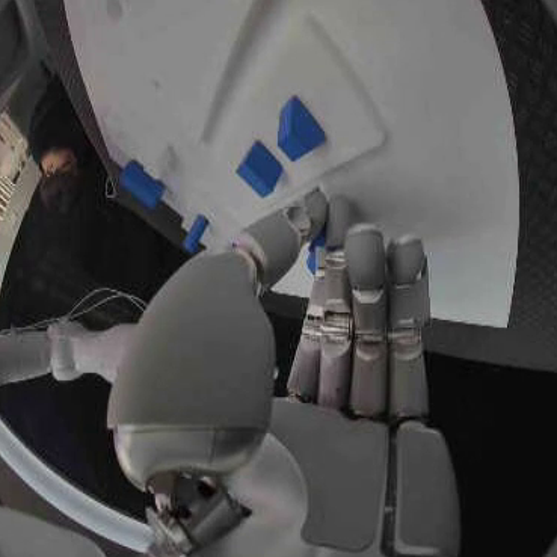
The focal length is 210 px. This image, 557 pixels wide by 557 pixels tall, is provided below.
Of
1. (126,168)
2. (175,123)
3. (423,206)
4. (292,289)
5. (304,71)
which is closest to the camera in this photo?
(304,71)

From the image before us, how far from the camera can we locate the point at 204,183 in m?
0.19

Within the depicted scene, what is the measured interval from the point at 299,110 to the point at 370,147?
0.03 metres

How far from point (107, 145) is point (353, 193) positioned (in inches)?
13.70

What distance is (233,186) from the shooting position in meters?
0.17

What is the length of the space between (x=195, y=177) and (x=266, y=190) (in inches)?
4.63

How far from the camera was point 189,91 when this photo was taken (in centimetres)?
9.3

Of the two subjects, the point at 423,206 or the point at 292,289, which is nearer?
the point at 423,206

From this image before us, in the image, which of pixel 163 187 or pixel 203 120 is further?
pixel 163 187

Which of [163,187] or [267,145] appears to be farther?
[163,187]

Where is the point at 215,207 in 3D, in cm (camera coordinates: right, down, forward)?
(-6.8, -6.1, 20.8)

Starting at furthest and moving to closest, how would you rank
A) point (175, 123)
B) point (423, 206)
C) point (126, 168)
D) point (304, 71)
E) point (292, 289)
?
point (292, 289) > point (126, 168) > point (175, 123) > point (423, 206) > point (304, 71)

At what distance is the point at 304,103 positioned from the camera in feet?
0.25

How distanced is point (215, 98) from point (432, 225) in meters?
0.13

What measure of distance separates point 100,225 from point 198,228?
49.14 inches

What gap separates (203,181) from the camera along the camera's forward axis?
18.8cm

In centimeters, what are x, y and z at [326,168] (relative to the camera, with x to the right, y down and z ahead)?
(2.5, -4.6, 9.8)

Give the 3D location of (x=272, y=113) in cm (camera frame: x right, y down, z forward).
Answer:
(-0.3, -6.3, 8.6)

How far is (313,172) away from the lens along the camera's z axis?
0.11 m

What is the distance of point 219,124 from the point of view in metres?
0.12

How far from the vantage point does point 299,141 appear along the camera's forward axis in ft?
0.25

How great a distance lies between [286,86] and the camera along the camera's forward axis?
72 millimetres
